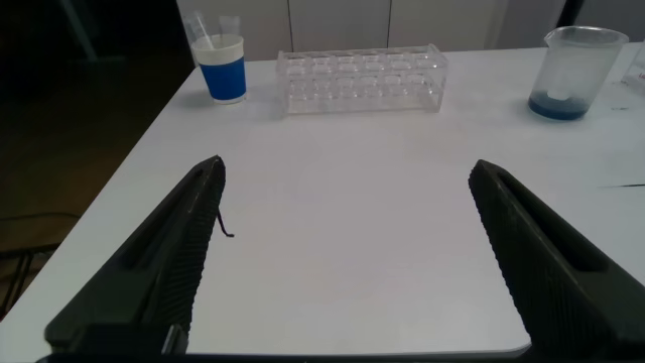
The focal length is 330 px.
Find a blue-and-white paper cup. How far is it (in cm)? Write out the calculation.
Position in the image: (220, 61)
Opposite edges: (216, 35), (221, 103)
Size in pixels = √((221 − 216)² + (103 − 35)²) = 68 px
Actual size ≈ 10.6 cm
Distance from the camera = focal length × actual size ÷ size in pixels = 330 × 10.6 ÷ 68 = 51.4 cm
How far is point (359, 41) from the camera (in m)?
1.338
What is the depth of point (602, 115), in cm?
45.4
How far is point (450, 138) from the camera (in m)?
0.430
